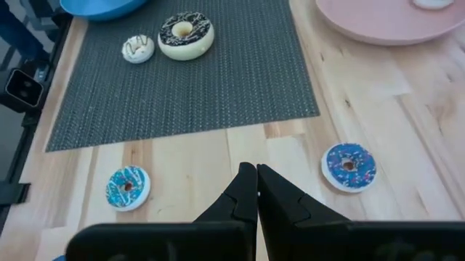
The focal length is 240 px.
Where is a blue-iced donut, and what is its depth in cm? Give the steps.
Position in the image: (347, 160)
Opposite edges: (322, 168), (375, 168)
Size in the image = 375 - 322 = 53 px
Actual size ≈ 4.8 cm
Distance = focal length · actual size / size in the image = 240 · 4.8 / 53 = 21.7 cm
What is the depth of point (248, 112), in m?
0.290
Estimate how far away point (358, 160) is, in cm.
22.7
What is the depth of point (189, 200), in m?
0.252
